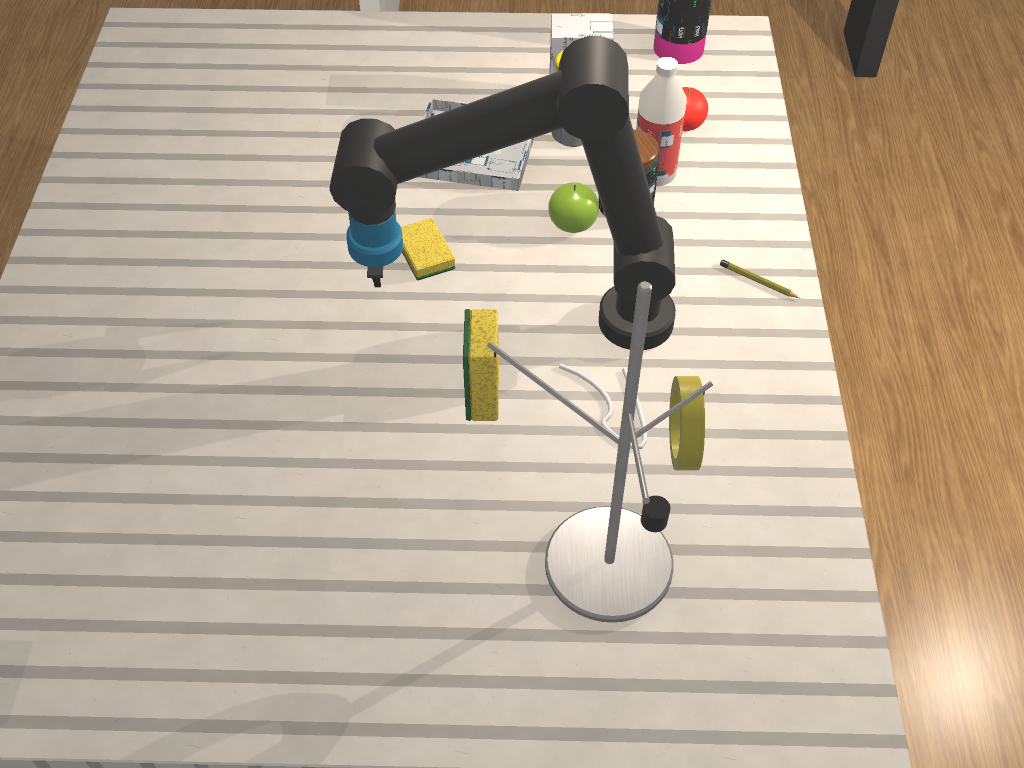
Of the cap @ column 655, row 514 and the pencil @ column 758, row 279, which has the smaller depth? The cap
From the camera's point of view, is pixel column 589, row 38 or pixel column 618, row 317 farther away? Pixel column 618, row 317
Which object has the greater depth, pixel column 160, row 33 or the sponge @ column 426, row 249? Pixel column 160, row 33
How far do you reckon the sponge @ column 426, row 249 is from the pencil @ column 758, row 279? 0.48 metres
